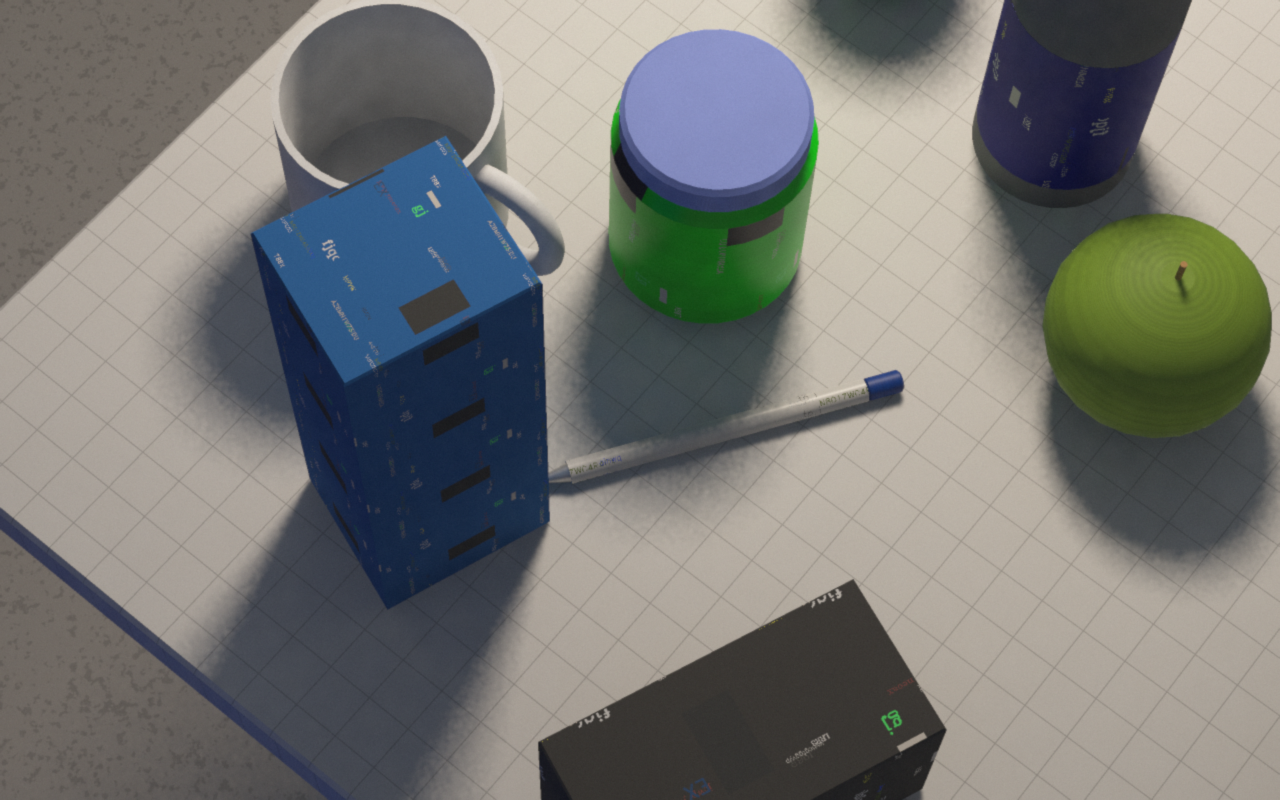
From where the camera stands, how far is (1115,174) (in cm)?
103.4

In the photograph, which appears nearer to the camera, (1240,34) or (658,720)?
(658,720)

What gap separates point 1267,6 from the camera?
1085mm

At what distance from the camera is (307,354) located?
0.826m

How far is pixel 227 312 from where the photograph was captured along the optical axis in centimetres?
101.6

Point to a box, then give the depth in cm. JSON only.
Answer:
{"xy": [413, 367], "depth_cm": 80.4}

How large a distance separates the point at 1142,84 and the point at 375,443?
32.9 centimetres

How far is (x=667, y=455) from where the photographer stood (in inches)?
38.93

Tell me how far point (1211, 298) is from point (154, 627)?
40.4 cm

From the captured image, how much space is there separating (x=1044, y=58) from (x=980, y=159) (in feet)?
0.320

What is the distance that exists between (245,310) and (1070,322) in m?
0.317

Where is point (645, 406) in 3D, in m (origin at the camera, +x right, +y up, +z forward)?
(0.002, -0.002, 1.003)

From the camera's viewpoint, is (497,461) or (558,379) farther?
(558,379)

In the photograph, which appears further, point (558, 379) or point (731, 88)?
point (558, 379)

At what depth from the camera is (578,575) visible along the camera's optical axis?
97.3cm

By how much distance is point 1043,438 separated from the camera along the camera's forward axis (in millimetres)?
1000

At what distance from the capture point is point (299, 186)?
3.170 ft

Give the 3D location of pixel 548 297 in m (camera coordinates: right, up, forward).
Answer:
(-0.036, 0.040, 1.022)
